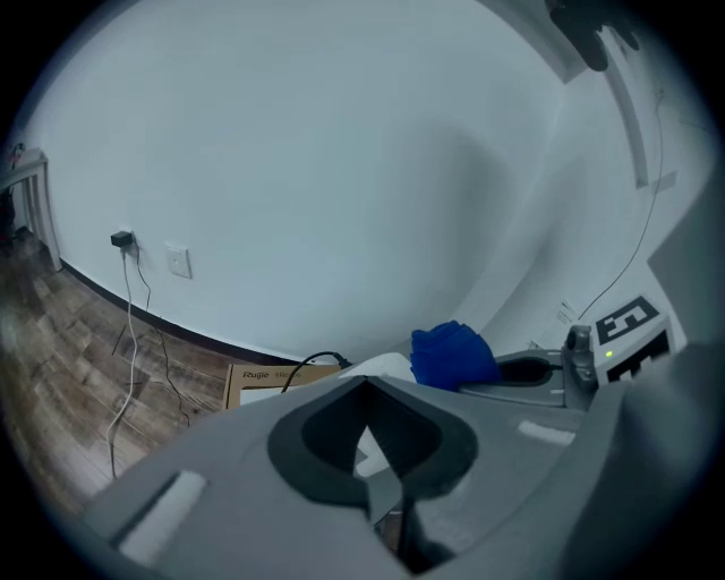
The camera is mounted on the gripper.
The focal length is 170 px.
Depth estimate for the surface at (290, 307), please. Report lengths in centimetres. 44.6 centimetres from the camera.
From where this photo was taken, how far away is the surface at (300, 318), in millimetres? Estimated at 470 millimetres.
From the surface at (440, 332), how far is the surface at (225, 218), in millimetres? The distance is about 458 millimetres.
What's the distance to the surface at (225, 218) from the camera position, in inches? I'd estimate 11.9 inches.
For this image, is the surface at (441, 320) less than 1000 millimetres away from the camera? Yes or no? yes
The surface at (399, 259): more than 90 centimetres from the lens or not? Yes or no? no
